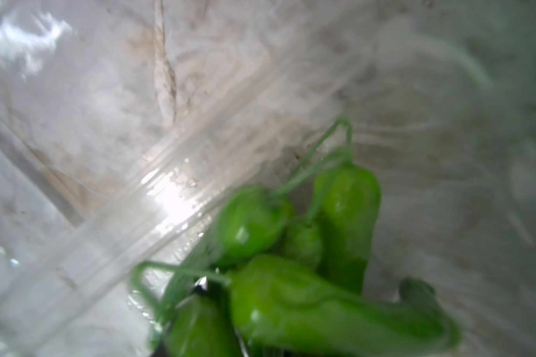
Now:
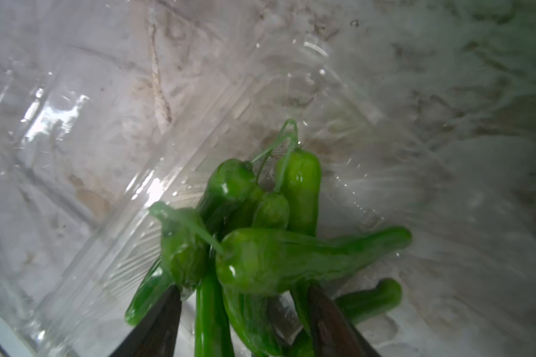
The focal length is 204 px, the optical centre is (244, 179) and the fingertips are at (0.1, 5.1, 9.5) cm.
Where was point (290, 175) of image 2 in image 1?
[332, 198]
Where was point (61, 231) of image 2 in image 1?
[20, 219]
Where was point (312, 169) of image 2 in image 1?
[368, 193]
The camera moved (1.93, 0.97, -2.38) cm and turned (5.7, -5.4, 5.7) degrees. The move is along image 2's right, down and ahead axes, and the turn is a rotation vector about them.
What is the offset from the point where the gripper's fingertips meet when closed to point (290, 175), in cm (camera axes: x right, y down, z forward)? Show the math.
In image 1: (332, 198)
Lens distortion: small
Without the rotation = (332, 198) rotated by (-5.7, 5.4, -5.7) degrees = (360, 210)
Disparity in x = 360 - 290 = 70 px
Pixels from centre = 360 - 244 = 116 px
Depth = (focal length * move right - pixels from centre * move ahead) / disparity = (204 * 1.93 - 116 * (-2.38)) / 70 = (393.72 - (-276.08)) / 70 = 669.8 / 70 = 9.6 cm
Right of the camera = (x - centre x) * depth / focal length = (290 - 244) * 9.6 / 204 = 2.2 cm
Down from the camera = (y - centre y) * depth / focal length = (175 - 179) * 9.6 / 204 = -0.2 cm
Offset = (right, down, depth) - fingertips = (2.2, -0.2, 9.6) - (0.1, 5.1, 9.5) = (2.1, -5.3, 0.1) cm
Between the fingers? no
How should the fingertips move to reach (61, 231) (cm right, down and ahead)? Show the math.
In image 1: (20, 219)
Lens distortion: small
Without the rotation = (20, 219) rotated by (-5.7, 5.4, -5.7) degrees = (59, 256)
Disparity in y = 256 - 231 = 25 px
Pixels from centre = 256 - 179 = 77 px
Depth = (focal length * move down - pixels from centre * move ahead) / disparity = (204 * 0.97 - 77 * (-2.38)) / 25 = (197.88 - (-183.26)) / 25 = 381.14 / 25 = 15.2 cm
Right of the camera ≈ -13.6 cm
Down from the camera ≈ 3.6 cm
Offset = (right, down, depth) - fingertips = (-13.6, 3.6, 15.2) - (0.1, 5.1, 9.5) = (-13.7, -1.5, 5.7) cm
Between the fingers? no
